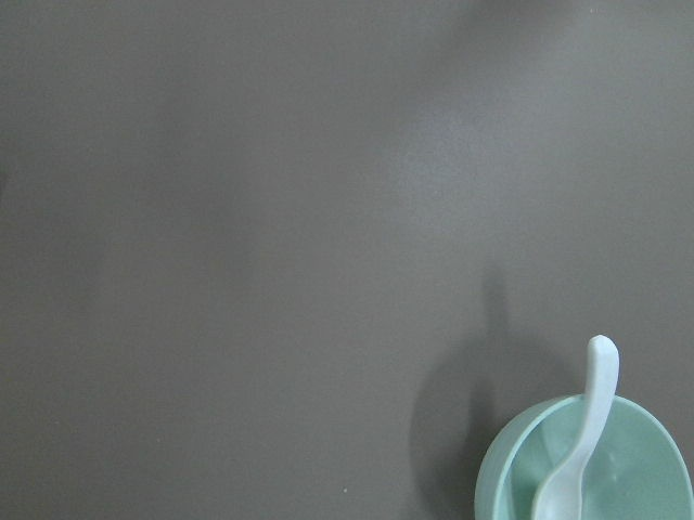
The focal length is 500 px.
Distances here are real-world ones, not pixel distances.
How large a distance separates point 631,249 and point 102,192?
356 millimetres

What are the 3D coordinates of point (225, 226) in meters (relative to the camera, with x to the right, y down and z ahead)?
(-0.071, -0.021, 0.291)

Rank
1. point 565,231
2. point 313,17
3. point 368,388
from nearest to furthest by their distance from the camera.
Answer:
point 368,388 < point 313,17 < point 565,231

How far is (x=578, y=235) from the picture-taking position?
35.9 centimetres

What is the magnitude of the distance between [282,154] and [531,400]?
225 millimetres

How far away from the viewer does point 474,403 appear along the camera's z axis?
0.319m

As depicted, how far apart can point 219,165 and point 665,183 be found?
33.4 centimetres

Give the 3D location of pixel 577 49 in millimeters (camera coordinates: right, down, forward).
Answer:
(175, -163, 383)

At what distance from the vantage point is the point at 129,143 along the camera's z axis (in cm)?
28.2

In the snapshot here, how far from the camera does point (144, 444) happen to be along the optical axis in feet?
0.865

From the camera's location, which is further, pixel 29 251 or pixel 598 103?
pixel 598 103

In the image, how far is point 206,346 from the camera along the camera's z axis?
27.9 centimetres

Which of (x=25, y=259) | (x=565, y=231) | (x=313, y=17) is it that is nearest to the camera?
(x=25, y=259)

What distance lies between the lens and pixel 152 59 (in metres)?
0.293

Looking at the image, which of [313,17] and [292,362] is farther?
[313,17]

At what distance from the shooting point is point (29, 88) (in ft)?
0.893

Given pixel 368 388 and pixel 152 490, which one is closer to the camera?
pixel 152 490

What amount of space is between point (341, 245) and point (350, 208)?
0.080ft

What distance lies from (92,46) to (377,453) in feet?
0.938

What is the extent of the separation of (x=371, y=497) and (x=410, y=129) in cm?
23.0

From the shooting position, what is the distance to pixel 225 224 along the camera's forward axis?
29.1 centimetres

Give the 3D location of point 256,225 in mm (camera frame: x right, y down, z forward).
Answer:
(-53, -22, 296)

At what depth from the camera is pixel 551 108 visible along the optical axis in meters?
0.368
